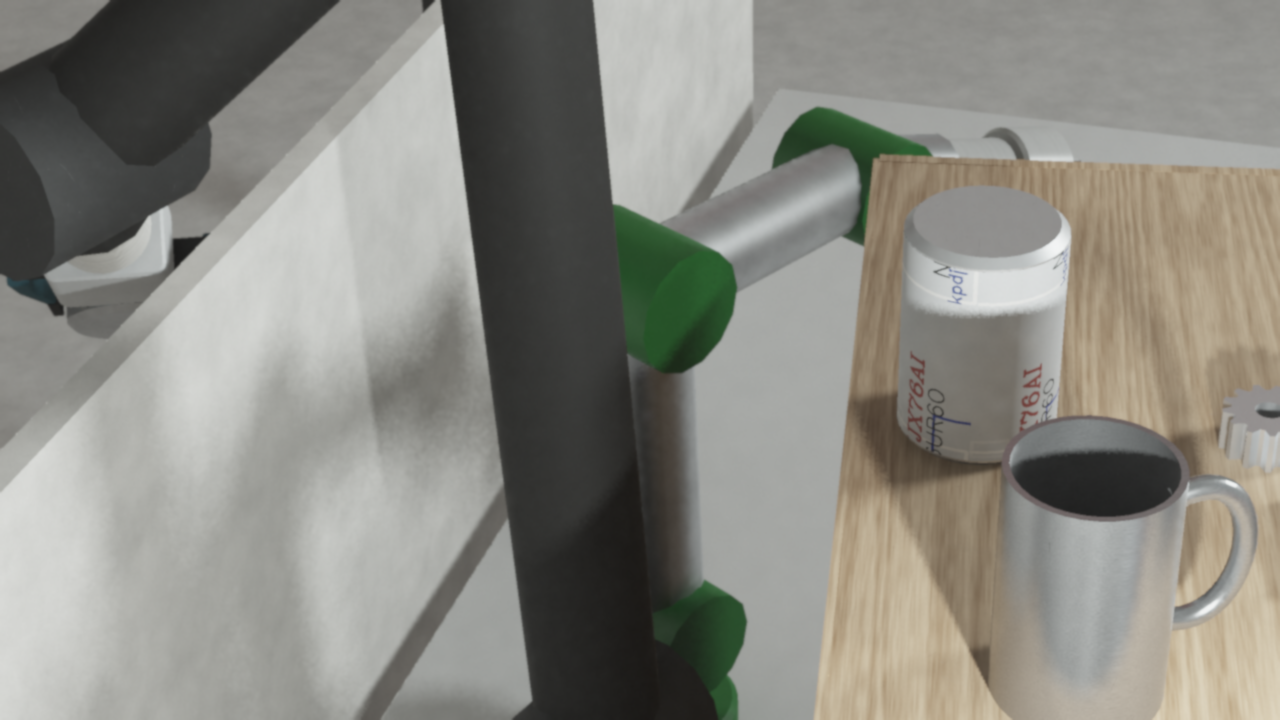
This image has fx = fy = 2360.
**Question:** Tell me which of the can at <980, 320> and the mug at <1098, 573> is more distant from the lens.
**Answer:** the can

**Question:** Who's closer to the camera, the spot at <652, 577> or the spot at <715, 577>?
**Answer:** the spot at <652, 577>

**Question:** Which lies at a shorter distance from the camera: the spot at <925, 22> or the spot at <685, 701>?
**Answer:** the spot at <685, 701>

**Question:** Measure how far the mug at <1098, 573> and the spot at <685, 701> are from each other.
**Answer:** around 0.57 m

**Question:** Depth reading at the spot at <930, 421>?
**Answer:** around 1.08 m

**Question:** Say the depth of the spot at <719, 642>.
**Answer:** around 1.53 m

**Question:** Estimate the camera's range to the spot at <863, 220>.
**Answer:** around 1.56 m

